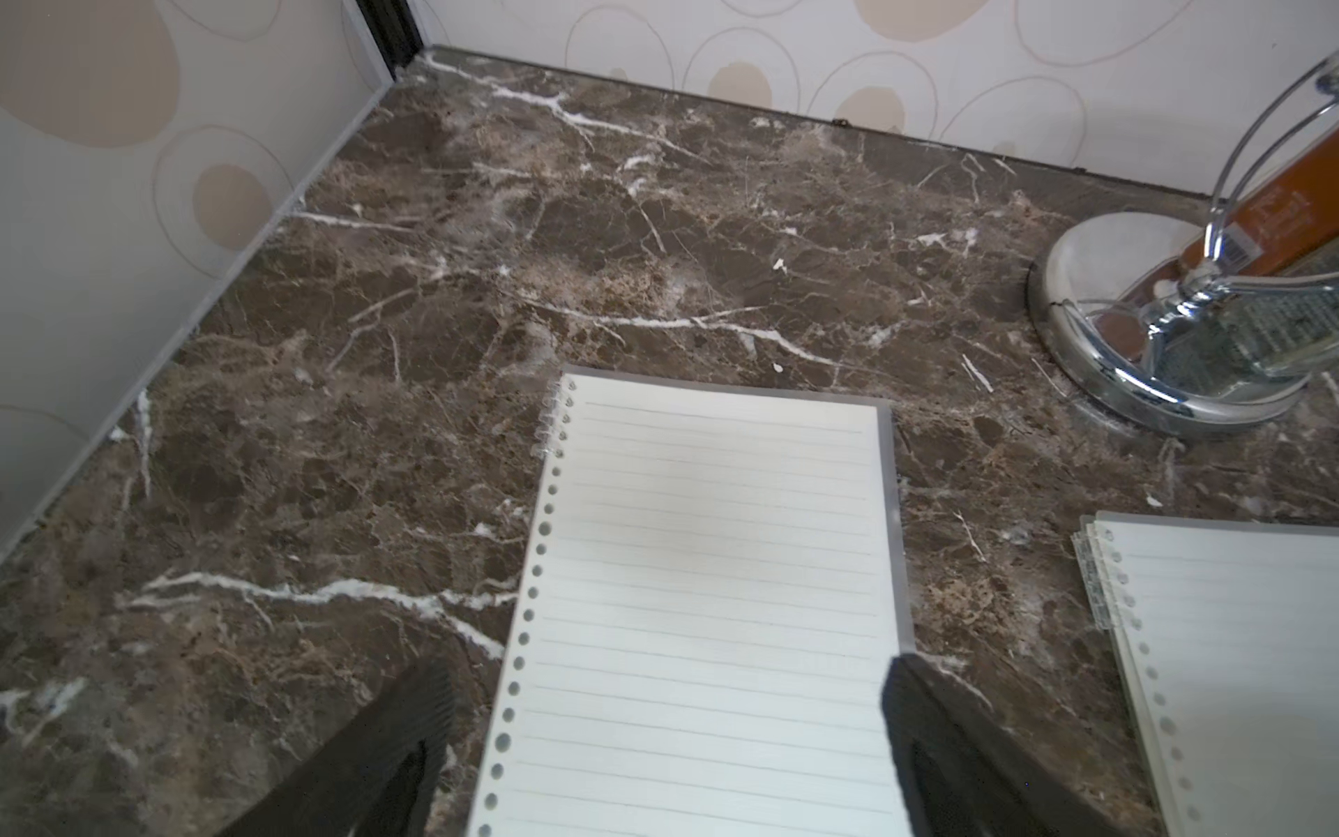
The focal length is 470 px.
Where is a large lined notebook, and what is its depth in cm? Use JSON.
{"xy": [713, 623], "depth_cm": 22.3}
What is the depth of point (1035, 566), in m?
0.234
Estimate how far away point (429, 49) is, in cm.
41.6
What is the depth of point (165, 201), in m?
0.317
